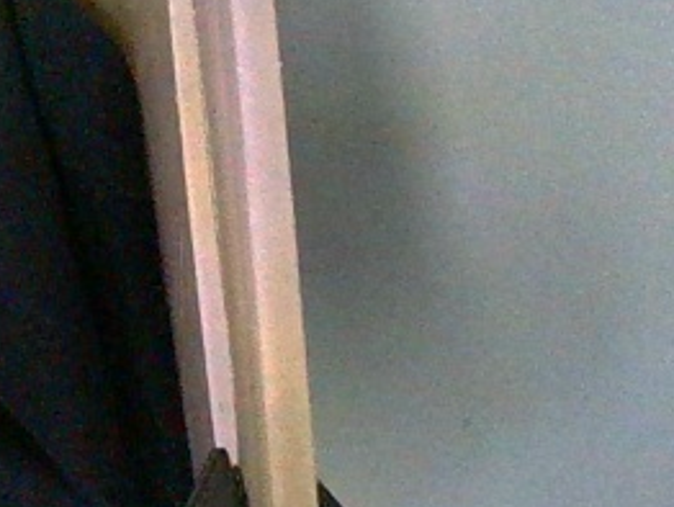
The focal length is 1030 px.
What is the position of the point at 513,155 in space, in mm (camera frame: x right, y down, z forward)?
(51, -29, 323)

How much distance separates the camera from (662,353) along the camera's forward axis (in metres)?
0.325

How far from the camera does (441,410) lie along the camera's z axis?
1.035 ft

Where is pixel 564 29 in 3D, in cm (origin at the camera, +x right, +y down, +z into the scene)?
(6.7, -6.8, 32.7)

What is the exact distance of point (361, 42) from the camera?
1.045 feet

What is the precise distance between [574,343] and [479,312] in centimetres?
2.9

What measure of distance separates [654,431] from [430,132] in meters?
0.110

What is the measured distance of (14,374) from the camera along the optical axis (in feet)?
0.671

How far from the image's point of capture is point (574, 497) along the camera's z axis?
31.9 centimetres

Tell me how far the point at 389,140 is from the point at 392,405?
0.080 metres

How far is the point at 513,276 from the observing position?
0.321 metres

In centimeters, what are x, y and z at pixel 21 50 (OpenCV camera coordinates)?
(-6.8, -4.4, 21.3)

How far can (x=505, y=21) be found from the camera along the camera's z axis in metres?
0.325

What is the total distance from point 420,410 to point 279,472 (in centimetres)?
23.9

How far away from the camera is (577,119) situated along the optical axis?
12.82 inches

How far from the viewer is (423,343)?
1.038 ft
